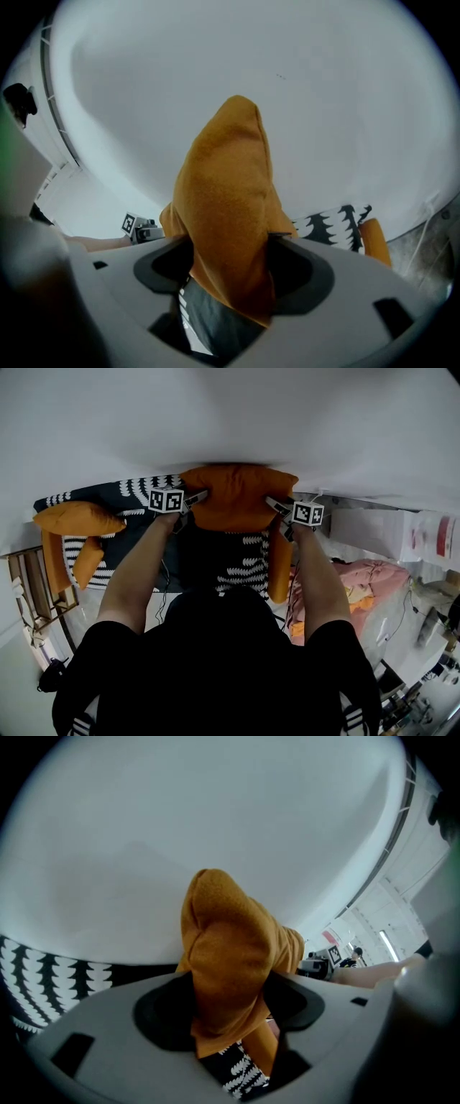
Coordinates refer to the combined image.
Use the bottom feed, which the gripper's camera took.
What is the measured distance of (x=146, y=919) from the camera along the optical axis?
10.4 cm

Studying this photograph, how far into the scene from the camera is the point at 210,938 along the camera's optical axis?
7.3 cm

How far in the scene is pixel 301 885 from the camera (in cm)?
19.3

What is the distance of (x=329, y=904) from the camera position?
0.529 m

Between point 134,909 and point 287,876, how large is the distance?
0.206 meters

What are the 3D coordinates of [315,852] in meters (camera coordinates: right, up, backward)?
(0.143, 0.112, -0.137)

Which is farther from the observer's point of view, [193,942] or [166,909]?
[166,909]

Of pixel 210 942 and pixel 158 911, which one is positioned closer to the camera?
pixel 210 942

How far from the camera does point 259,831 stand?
0.083 metres

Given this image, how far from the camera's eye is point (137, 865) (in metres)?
0.062

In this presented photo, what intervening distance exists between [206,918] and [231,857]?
0.066 metres

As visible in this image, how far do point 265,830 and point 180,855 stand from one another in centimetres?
8.1

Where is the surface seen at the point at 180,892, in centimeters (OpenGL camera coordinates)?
(-4.9, 2.7, -9.9)

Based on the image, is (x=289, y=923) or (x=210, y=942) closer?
(x=210, y=942)

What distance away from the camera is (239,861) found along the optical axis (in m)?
0.102

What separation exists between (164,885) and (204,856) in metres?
0.045

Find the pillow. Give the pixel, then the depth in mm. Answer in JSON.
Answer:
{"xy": [226, 944], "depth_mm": 72}

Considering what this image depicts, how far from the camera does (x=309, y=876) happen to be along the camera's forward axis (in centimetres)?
18.4
